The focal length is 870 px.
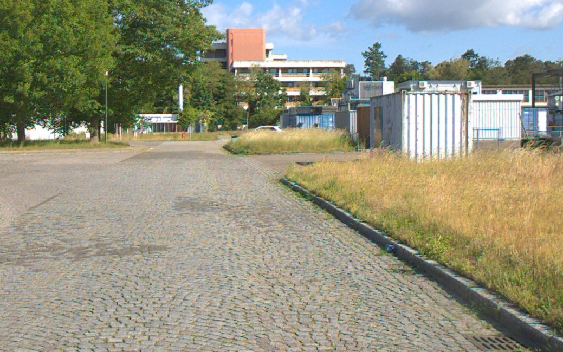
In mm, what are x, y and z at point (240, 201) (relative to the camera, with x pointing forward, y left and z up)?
(18259, 852, -507)

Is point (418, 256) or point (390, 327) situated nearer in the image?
point (390, 327)

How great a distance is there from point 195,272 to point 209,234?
320cm

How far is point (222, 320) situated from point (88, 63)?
48.0 m

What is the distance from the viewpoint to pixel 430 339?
6951 millimetres

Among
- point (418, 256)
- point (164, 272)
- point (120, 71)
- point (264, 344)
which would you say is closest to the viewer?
point (264, 344)

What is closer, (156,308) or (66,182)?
(156,308)

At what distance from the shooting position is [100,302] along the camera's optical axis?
7562mm

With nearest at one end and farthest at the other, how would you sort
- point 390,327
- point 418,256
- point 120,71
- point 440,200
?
point 390,327 → point 418,256 → point 440,200 → point 120,71

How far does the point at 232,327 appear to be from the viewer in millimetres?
6855

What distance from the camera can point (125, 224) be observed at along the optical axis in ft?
44.6

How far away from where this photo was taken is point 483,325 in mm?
7518

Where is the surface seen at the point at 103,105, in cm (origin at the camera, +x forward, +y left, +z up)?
(6556, 1349, 507)

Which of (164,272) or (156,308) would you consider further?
(164,272)

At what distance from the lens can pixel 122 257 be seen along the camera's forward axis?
33.3 ft

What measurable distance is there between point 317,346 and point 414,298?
2.38 m

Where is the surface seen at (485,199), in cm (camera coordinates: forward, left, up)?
(1325, -302, -33)

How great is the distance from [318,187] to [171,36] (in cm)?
4523

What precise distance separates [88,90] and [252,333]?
160 ft

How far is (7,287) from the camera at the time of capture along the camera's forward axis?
839 cm

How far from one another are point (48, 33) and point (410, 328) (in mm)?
45616

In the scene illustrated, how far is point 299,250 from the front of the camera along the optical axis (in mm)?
11309

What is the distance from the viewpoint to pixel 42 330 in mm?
6609
